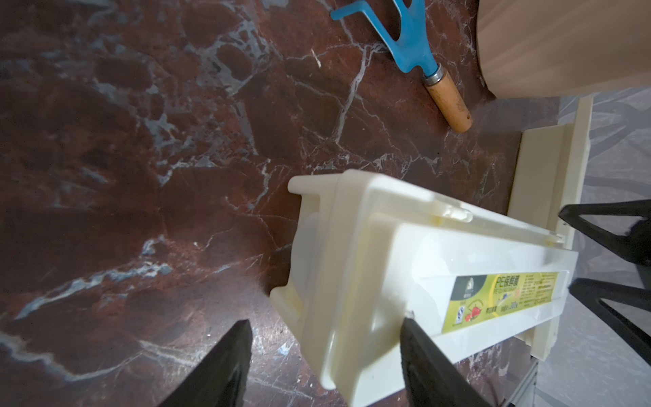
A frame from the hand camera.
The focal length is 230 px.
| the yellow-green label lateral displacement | 3.9 inches to the right. |
